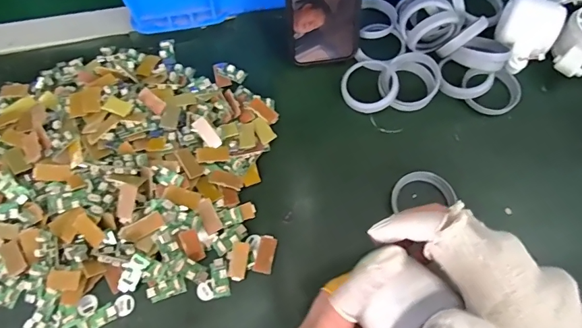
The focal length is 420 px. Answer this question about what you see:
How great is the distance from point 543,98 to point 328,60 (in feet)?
0.765

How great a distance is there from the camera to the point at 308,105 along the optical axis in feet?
1.518

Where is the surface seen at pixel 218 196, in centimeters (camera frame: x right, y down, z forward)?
(-6.9, 3.0, 40.3)

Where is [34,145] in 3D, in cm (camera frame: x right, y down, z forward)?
(-24.7, -1.8, 40.5)

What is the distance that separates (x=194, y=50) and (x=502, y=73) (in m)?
0.348

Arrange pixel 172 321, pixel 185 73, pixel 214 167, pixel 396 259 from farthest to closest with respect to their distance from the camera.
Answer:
pixel 185 73
pixel 214 167
pixel 172 321
pixel 396 259

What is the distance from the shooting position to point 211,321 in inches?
14.47

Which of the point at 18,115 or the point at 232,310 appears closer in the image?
the point at 232,310

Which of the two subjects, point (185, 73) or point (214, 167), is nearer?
point (214, 167)

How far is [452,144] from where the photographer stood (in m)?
0.434

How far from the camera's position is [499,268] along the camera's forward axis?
9.87 inches

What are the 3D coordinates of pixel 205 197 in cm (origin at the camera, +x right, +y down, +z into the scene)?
(-7.9, 3.0, 39.2)

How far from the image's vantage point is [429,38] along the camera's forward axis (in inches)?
18.57

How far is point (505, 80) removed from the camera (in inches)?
18.16

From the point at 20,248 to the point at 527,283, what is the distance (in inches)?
15.62

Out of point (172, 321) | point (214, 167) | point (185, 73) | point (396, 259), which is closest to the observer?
point (396, 259)

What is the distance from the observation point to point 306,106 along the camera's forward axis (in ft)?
1.519

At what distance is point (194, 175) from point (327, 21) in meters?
0.208

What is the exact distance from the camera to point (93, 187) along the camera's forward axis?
382 millimetres

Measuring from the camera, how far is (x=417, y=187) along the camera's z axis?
0.411m

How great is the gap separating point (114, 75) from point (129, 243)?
0.592 ft

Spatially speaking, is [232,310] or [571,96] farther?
[571,96]

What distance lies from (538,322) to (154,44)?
0.442 meters
